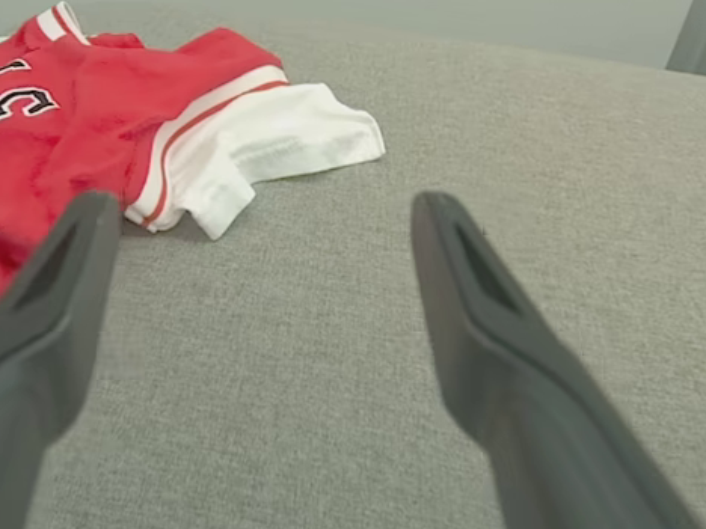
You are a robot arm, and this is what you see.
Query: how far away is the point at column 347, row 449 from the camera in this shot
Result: 25.5 centimeters
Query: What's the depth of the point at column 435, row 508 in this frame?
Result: 24.7 centimeters
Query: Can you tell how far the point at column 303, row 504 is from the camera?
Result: 24.1 centimeters
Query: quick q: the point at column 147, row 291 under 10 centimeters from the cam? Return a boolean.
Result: false
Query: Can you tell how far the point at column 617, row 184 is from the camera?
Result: 39.1 centimeters
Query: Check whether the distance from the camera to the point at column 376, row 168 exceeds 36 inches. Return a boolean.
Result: false
